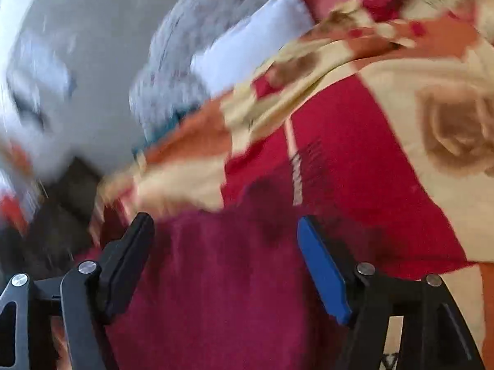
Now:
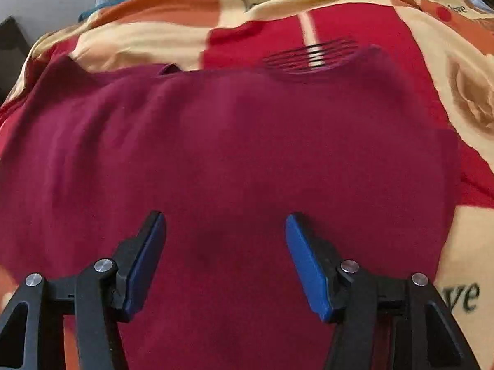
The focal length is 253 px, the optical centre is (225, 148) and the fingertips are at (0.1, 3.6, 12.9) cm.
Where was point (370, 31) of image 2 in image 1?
[336, 118]
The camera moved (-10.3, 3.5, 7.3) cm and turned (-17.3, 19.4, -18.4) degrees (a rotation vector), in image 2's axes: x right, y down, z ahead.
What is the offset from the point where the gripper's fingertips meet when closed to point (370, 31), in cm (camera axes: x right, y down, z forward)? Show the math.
Same point in image 1: (336, 118)
Lens distortion: too large to triangulate
Estimated depth ~ 21.7 cm
Right of the camera ~ 15.5 cm
Down from the camera ~ -12.6 cm
Offset = (right, down, depth) - fingertips = (15.5, -12.6, 21.7) - (0.1, 3.6, 12.9) = (15.4, -16.2, 8.8) cm
Would closing now pinch that exact spot? no
